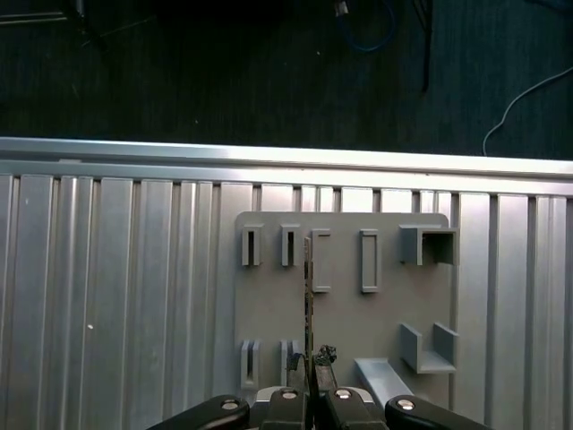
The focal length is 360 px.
Input: Which is nearest the camera out of point column 181, row 92 and point column 290, row 196? Return JSON.
Output: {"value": "point column 290, row 196"}
Input: From the camera, how far is point column 237, row 293? (in inches) Return JSON.
Output: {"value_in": 13.4}
Input: the depth at the plate located at column 345, row 308? (in inches) Return JSON.
Output: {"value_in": 13.4}
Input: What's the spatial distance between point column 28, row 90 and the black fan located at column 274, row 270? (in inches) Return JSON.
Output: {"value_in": null}
